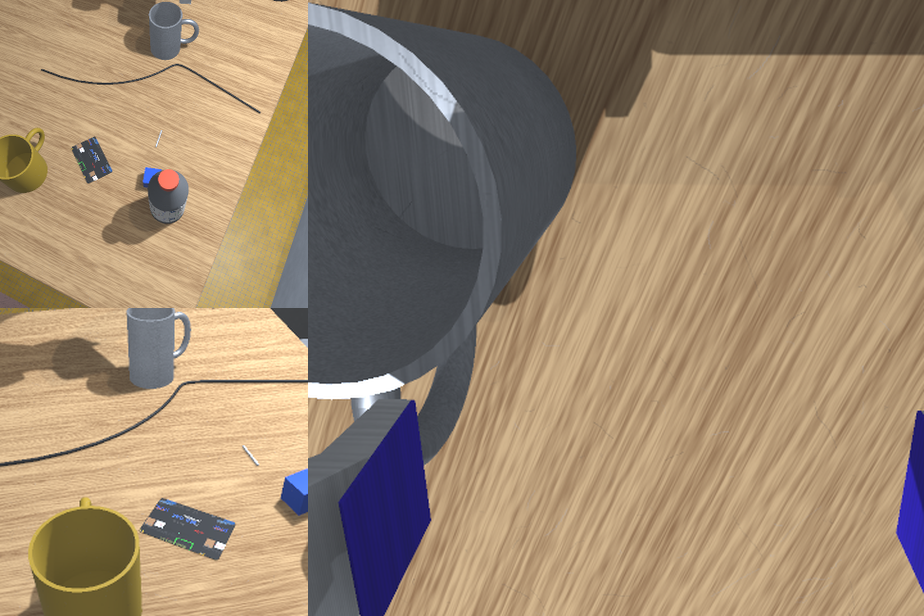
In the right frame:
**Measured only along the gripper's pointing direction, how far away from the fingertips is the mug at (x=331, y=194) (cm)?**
Around 8.6 centimeters.

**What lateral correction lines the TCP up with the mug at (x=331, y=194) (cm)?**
Left 8.9 centimeters.

